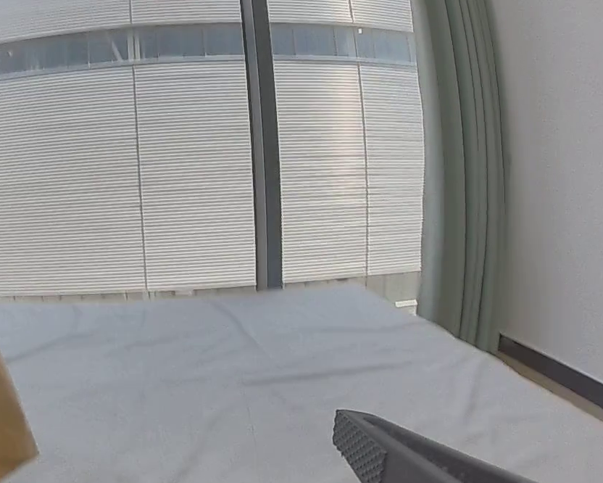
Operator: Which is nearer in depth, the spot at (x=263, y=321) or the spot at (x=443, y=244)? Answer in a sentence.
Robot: Between the spot at (x=263, y=321) and the spot at (x=443, y=244), the one more in the foreground is the spot at (x=263, y=321).
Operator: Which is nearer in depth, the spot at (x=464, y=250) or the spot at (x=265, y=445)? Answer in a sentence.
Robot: Between the spot at (x=464, y=250) and the spot at (x=265, y=445), the one more in the foreground is the spot at (x=265, y=445).
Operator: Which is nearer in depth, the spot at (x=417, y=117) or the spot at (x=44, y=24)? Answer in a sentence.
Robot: Between the spot at (x=417, y=117) and the spot at (x=44, y=24), the one more in the foreground is the spot at (x=44, y=24).
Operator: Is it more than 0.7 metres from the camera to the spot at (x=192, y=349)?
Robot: Yep.
